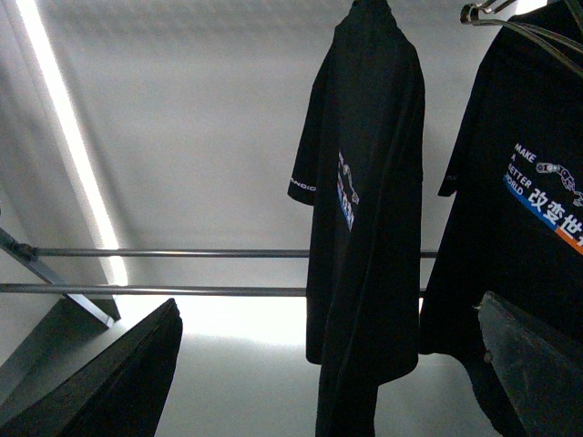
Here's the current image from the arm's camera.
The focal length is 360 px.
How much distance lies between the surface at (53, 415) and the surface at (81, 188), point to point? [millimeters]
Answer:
1449
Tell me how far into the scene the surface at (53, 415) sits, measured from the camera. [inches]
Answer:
2.4
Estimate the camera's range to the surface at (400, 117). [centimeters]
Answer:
28.3
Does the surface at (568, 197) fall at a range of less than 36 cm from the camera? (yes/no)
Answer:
No
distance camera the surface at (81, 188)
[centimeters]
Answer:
130.6
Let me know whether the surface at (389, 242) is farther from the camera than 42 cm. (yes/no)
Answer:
No
